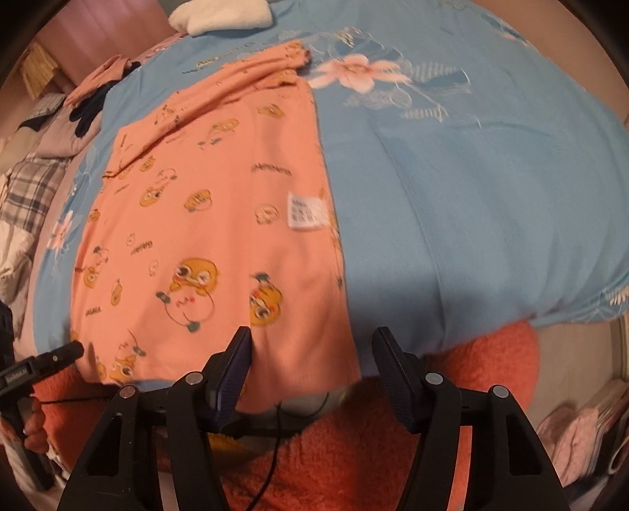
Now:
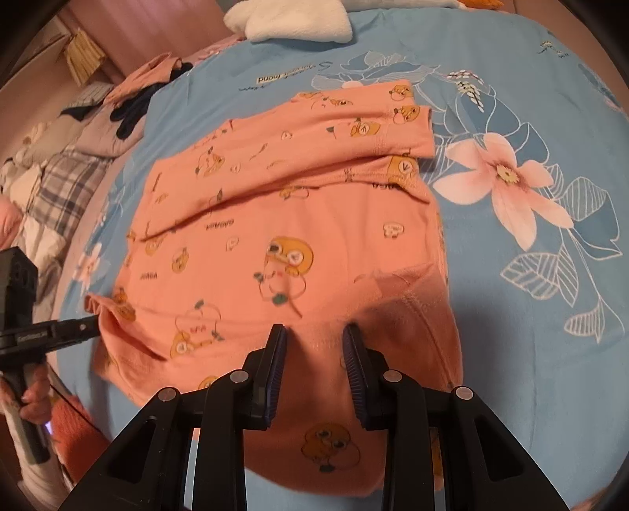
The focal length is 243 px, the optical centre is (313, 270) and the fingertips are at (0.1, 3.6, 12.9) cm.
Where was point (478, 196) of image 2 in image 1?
[330, 81]
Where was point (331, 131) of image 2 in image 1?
[245, 73]
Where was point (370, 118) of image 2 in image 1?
[270, 62]
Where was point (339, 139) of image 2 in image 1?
[249, 73]
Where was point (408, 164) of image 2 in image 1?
[288, 72]
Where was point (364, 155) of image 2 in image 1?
[262, 76]
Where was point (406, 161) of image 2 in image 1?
[287, 71]
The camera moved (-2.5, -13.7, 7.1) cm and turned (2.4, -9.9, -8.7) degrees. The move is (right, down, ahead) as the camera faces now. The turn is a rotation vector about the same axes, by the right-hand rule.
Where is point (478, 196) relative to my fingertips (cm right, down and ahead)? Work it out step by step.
In image 1: (330, 81)
Lens distortion: too large to triangulate
Estimated depth ≈ 12.5 cm
Right of the camera ≈ 10.6 cm
Down from the camera ≈ -4.8 cm
Offset = (right, down, depth) - fingertips = (10.6, -4.8, 12.5) - (0.1, 3.6, 12.9) = (10.5, -8.4, -0.4) cm
Between the fingers? no
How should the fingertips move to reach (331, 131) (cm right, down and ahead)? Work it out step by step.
In image 1: (245, 73)
Lens distortion: too large to triangulate
Estimated depth ≈ 18.1 cm
Right of the camera ≈ 1.5 cm
Down from the camera ≈ -11.7 cm
Offset = (right, down, depth) - fingertips = (1.5, -11.7, 18.1) - (0.1, 3.6, 12.9) = (1.4, -15.3, 5.2) cm
Between the fingers? no
